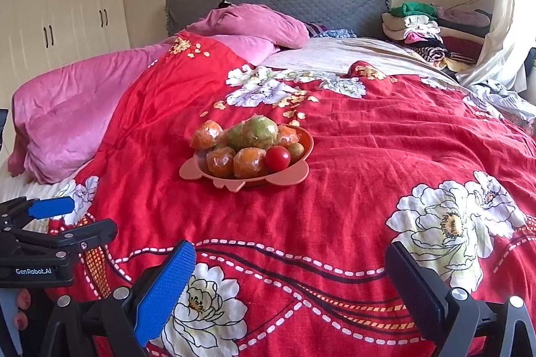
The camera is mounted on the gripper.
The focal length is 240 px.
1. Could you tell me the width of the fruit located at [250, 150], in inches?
1.3 inches
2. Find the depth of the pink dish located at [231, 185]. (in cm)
24.0 centimetres
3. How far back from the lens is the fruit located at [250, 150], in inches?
10.1 inches
